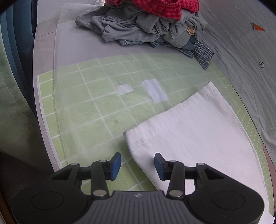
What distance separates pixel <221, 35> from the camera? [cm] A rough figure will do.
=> Depth: 43 cm.
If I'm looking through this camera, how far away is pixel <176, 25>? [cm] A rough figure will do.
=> Roughly 30 cm from the viewpoint.
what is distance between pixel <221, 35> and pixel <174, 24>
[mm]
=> That's roughly 388 mm.
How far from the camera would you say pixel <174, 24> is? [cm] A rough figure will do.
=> The depth is 28 cm.
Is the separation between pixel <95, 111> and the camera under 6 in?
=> No
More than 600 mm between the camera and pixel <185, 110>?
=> No
